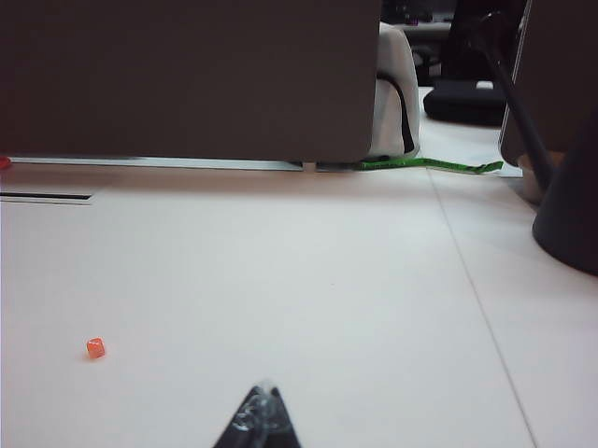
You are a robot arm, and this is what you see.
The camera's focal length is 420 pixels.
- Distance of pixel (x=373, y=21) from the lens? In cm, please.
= 58.4
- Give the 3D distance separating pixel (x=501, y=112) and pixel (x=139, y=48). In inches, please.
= 28.0
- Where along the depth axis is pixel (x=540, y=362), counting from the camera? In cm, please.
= 35.1
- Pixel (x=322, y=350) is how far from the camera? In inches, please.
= 14.3
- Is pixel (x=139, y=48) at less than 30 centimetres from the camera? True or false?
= False
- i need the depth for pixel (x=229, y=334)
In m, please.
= 0.383
